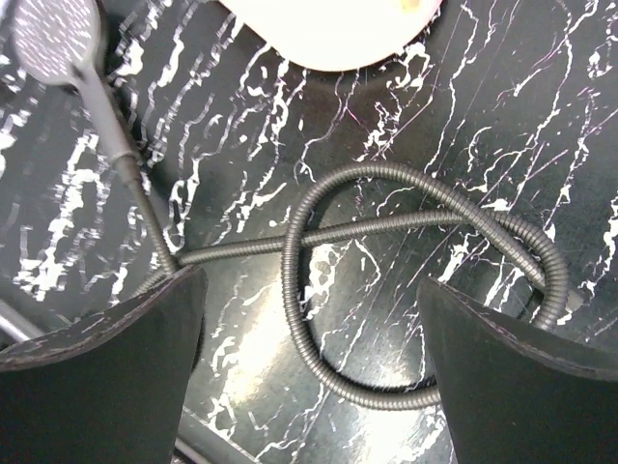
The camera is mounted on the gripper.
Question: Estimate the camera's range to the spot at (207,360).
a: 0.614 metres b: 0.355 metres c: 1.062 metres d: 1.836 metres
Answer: b

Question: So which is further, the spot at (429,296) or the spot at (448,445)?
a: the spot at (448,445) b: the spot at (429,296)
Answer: a

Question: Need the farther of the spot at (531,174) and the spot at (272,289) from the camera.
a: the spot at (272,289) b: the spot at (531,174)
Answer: a

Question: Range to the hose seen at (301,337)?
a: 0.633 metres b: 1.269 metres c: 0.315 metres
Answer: c

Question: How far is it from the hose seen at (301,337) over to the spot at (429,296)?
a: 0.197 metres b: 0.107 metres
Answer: a

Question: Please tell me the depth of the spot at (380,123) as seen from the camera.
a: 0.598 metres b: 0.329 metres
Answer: b

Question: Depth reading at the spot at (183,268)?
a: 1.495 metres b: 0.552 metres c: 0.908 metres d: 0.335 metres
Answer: d

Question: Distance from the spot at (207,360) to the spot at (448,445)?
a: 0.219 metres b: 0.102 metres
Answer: a

